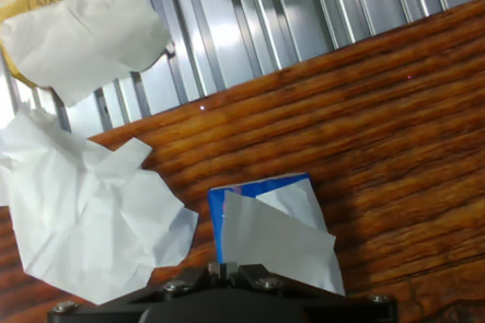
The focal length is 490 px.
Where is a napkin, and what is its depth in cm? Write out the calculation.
Pixel: (103, 223)
Endpoints: (65, 290), (108, 150)
Apparent span = sqrt((108 - 65)^2 + (290 - 150)^2) = 146 px
Physical span: about 13.6 cm
Depth = focal length * physical span / apparent span = 490 * 13.6 / 146 = 45.6 cm
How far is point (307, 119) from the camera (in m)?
0.489
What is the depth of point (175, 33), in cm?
50.0
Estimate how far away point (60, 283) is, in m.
0.466
